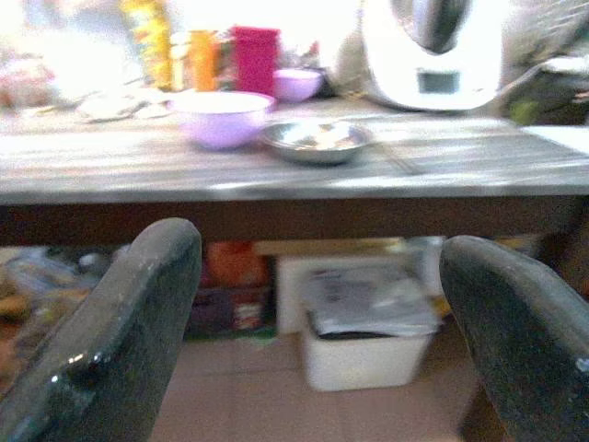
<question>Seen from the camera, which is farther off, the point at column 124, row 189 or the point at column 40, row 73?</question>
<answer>The point at column 40, row 73.</answer>
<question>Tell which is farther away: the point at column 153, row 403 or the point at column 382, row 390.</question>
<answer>The point at column 382, row 390.</answer>
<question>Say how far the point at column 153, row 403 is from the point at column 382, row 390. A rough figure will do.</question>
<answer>107 cm.</answer>
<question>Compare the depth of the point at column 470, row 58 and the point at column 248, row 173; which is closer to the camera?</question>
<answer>The point at column 248, row 173.</answer>
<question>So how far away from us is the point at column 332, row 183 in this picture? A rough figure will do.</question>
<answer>46 cm.</answer>
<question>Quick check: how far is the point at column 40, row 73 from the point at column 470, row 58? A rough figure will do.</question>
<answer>100 cm.</answer>
